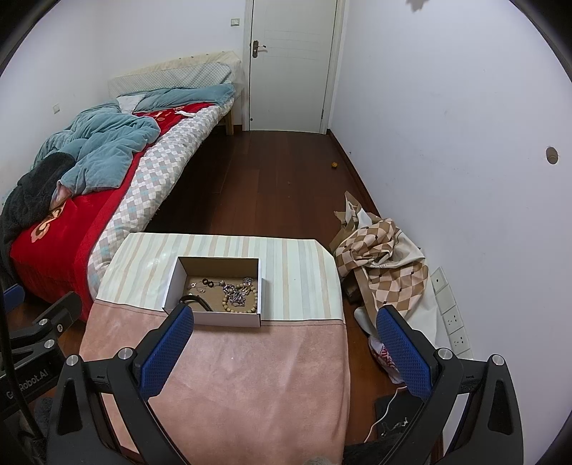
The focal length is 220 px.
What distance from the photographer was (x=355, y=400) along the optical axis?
2.089 ft

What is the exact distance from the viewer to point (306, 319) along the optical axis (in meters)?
0.420

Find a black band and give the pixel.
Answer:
[200,300]

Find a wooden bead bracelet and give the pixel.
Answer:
(254, 308)

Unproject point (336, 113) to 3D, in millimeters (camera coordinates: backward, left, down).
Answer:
(-1899, -523, -1294)

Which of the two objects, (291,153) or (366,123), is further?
(291,153)

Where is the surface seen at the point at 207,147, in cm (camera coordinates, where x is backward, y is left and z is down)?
(-184.8, 72.2, -89.3)

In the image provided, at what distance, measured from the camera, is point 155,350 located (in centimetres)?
6.9

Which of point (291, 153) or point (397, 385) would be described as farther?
point (291, 153)

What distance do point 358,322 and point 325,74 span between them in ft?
7.180

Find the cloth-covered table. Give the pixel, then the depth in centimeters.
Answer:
(250, 361), 35.6 centimeters

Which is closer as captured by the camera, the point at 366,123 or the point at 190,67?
the point at 366,123

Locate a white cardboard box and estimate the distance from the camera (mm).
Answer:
[172, 283], 379 mm

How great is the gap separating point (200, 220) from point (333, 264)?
0.943m

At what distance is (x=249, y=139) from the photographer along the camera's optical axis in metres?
2.006

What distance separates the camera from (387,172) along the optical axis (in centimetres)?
111.2

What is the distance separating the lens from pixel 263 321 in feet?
1.350

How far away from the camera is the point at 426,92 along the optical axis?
64.4cm

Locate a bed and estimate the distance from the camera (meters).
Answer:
(98, 213), 0.496 meters

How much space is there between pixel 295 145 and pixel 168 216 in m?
1.351

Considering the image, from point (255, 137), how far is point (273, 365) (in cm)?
213.9

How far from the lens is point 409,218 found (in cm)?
92.6
